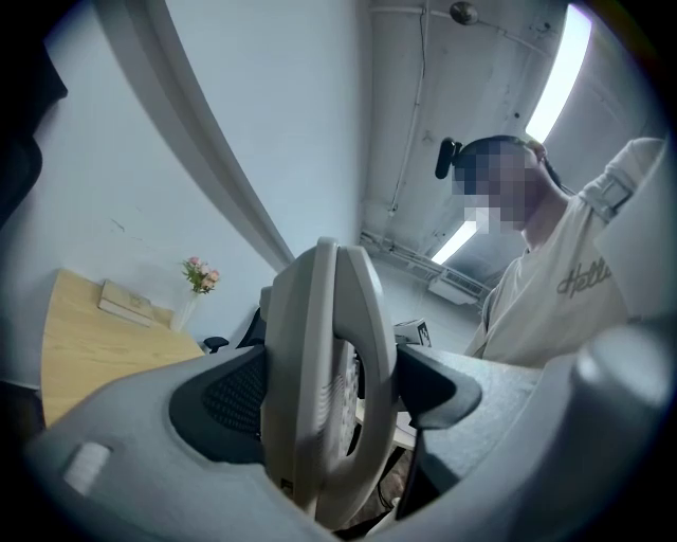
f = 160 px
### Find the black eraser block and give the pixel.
black eraser block not visible

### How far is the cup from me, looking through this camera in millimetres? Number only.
not in this picture

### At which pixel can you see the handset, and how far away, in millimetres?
(369, 371), 83 mm

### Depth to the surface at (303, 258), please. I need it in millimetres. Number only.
106

